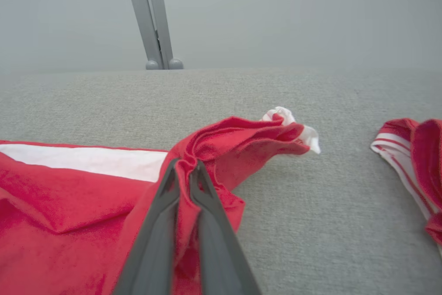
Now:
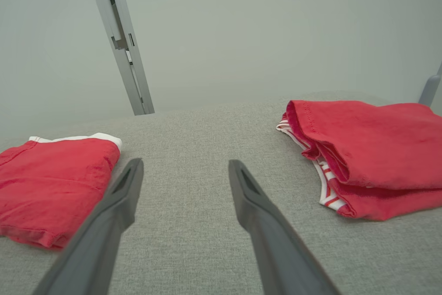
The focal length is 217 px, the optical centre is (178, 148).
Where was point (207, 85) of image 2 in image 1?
[247, 26]
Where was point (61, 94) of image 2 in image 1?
[55, 21]
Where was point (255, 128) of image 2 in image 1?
[332, 139]
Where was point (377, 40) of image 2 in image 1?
out of view
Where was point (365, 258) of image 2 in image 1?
out of view
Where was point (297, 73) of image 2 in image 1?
[376, 24]
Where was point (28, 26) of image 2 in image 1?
out of view
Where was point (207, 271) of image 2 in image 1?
out of view
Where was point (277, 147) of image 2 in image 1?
[374, 193]
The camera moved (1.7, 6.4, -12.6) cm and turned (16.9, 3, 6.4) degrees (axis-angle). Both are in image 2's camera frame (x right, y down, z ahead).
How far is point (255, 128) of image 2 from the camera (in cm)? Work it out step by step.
In image 1: (332, 139)
Lens distortion: small
Without the rotation = (332, 139) rotated by (-16.9, -3, -6.4) degrees = (320, 187)
Parallax in x = 320 − 255 = 65 px
Pixels from centre = 320 − 178 = 142 px
Depth = (focal length × move right − pixels from centre × move ahead) / parallax = (217 × 1.7 − 142 × (-12.6)) / 65 = (368.9 − (-1789.2)) / 65 = 2158.1 / 65 = 33.2 cm
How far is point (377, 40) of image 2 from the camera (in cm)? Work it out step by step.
In image 1: out of view, so can't triangulate
Depth by eye ≈ 61.5 cm
